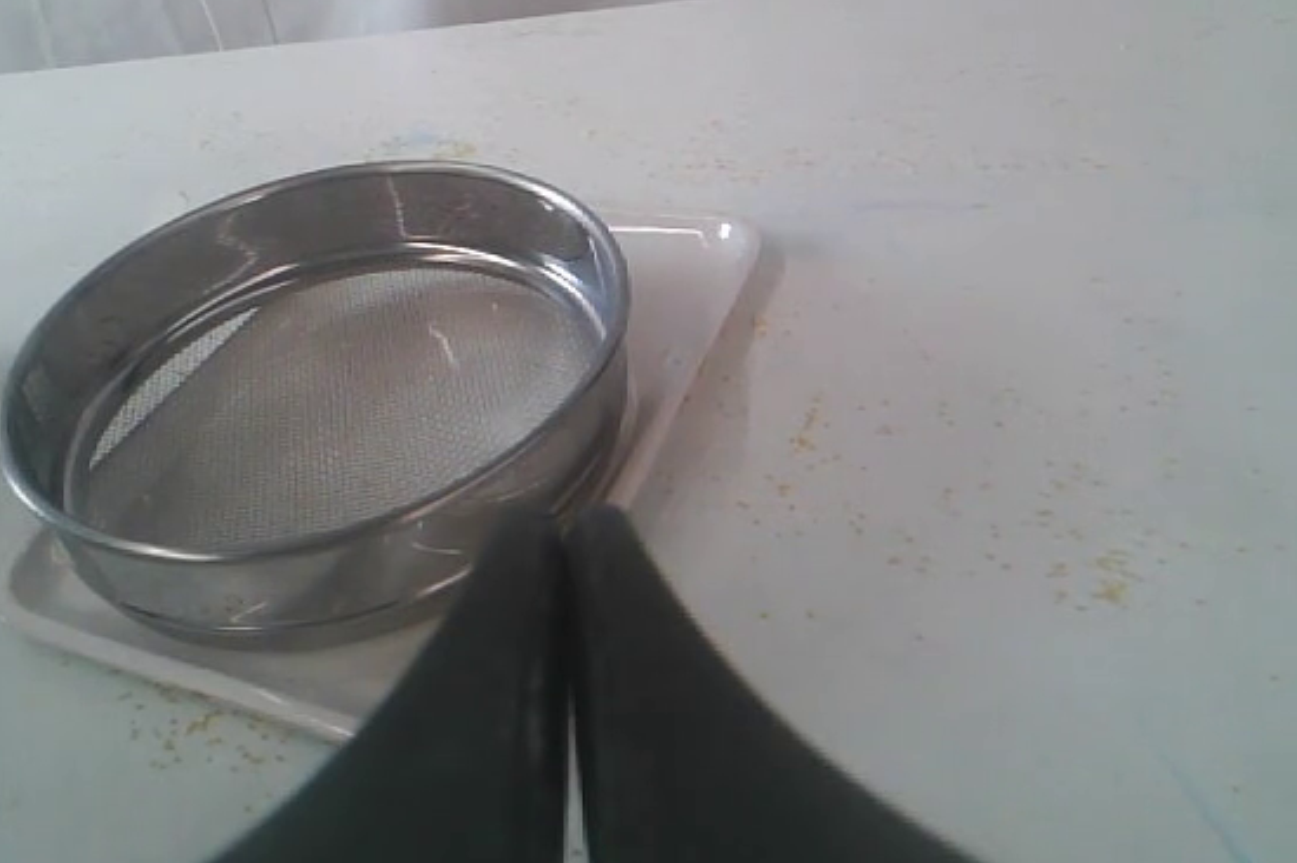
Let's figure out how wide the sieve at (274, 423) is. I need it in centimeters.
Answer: 18.5
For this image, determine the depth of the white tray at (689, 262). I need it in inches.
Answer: 18.3
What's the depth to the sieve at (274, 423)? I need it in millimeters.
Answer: 424
